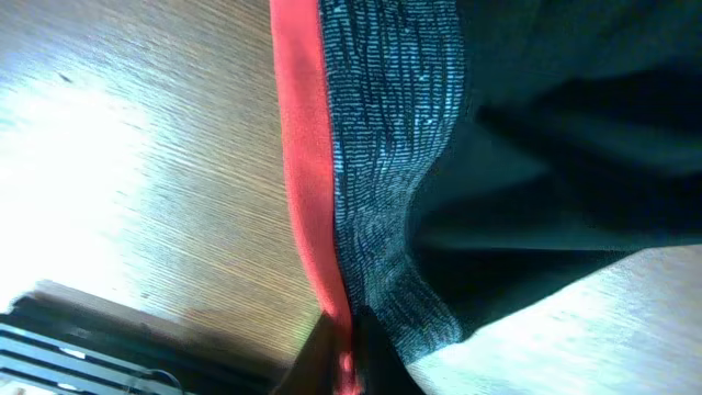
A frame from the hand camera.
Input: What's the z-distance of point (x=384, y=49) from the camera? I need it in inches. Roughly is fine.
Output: 5in
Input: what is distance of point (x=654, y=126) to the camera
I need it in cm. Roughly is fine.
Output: 16cm
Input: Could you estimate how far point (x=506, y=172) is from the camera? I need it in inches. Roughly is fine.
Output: 7in
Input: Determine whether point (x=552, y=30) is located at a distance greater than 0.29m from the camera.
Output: nope
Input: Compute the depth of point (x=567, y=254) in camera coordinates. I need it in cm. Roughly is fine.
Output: 19cm
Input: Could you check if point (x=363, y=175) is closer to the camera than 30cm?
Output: yep
